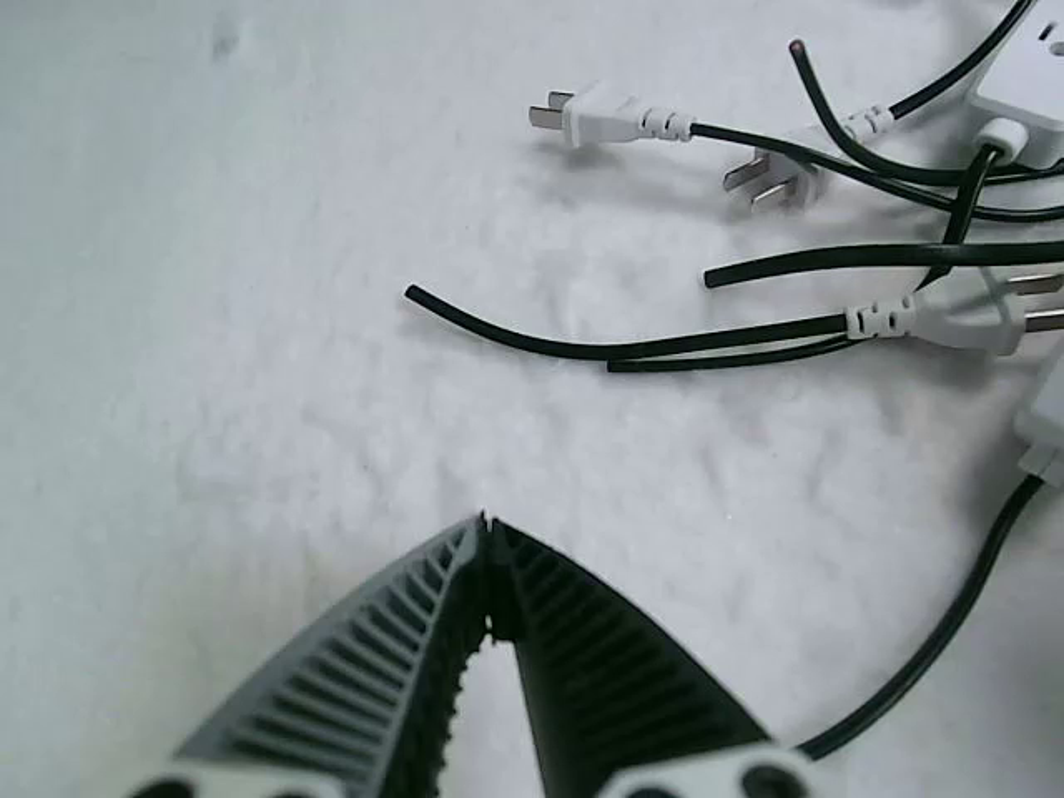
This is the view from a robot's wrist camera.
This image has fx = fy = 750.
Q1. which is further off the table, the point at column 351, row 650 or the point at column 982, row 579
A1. the point at column 351, row 650

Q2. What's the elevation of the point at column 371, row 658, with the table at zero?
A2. 9.8 cm

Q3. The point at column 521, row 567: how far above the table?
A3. 7.5 cm

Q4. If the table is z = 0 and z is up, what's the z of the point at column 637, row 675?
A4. 8.9 cm

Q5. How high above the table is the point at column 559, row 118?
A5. 1.6 cm

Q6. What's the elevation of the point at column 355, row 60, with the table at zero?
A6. 0.0 cm

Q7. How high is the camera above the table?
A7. 19.0 cm

